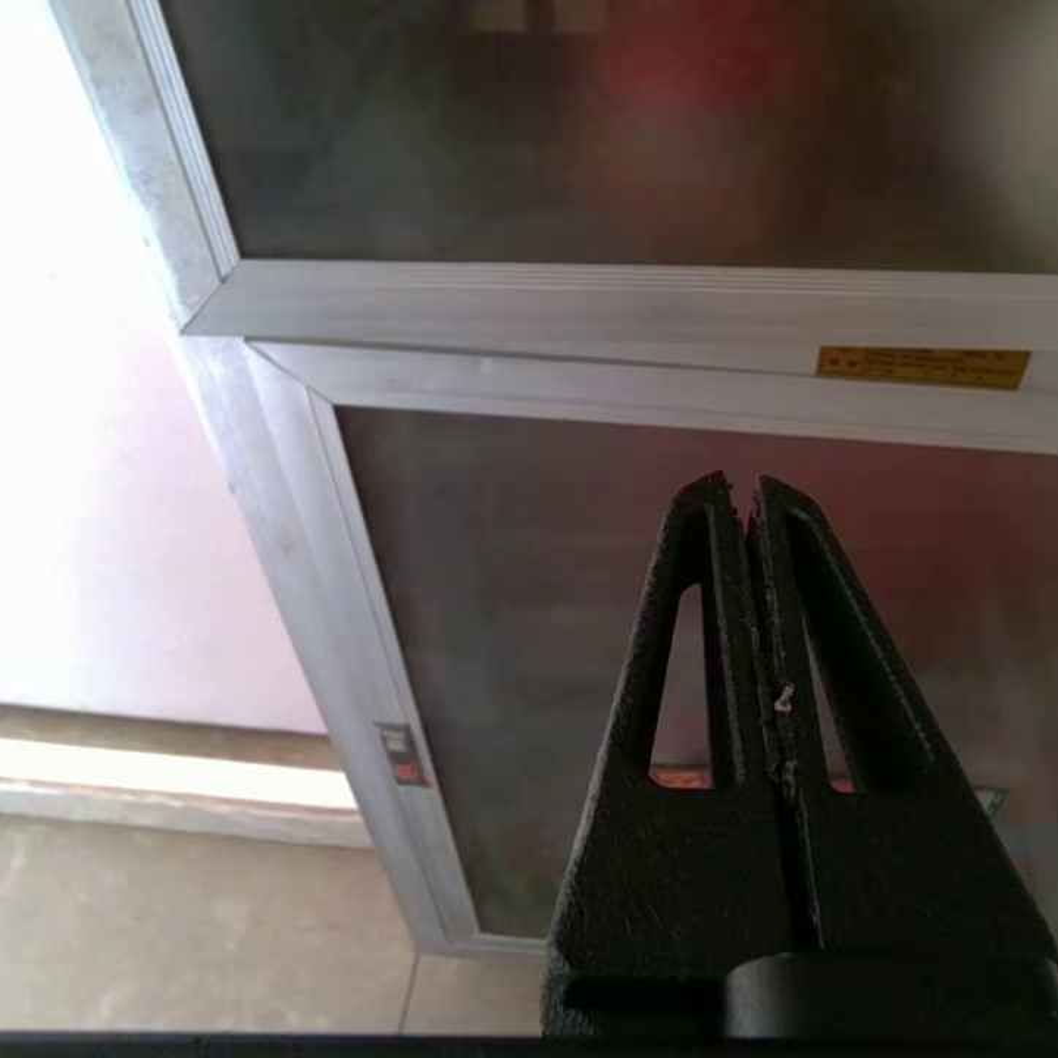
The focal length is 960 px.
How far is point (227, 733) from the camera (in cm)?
111.8
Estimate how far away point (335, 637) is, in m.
0.599
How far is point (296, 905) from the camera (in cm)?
117.1
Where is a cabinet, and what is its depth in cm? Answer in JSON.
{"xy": [894, 315], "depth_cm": 39.4}
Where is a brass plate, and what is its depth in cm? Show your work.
Location: (923, 365)
Edge pixels: (816, 365), (1026, 370)
Size in the image = sqrt((1026 - 816)^2 + (370 - 365)^2) = 210 px
Physical size ≈ 8.9 cm
Distance from the camera = focal length * physical size / size in the image = 960 * 8.9 / 210 = 40.7 cm
